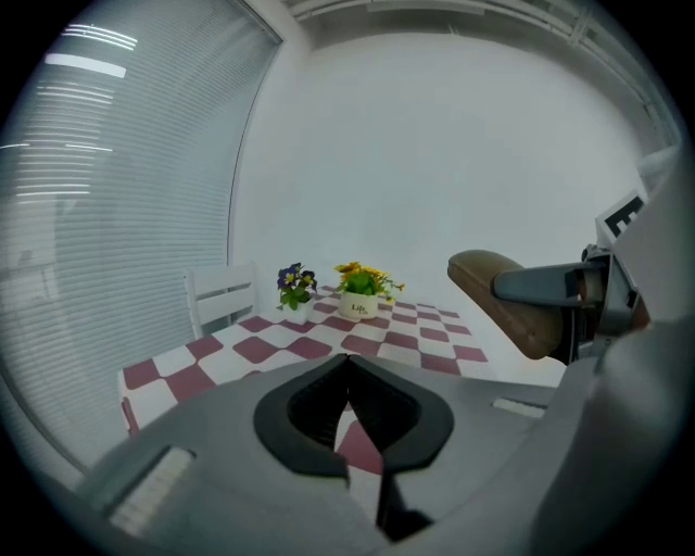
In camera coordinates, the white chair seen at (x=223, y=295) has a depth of 25 in.
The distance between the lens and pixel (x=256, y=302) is 34 in.
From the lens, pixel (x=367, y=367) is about 3 in away.
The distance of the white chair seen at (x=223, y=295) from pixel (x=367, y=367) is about 31 in.
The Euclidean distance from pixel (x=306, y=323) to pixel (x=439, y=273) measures 22 in.
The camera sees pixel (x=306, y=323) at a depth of 17 in.
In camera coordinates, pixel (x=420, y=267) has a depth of 26 in.
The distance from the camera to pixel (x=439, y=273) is 25 in.
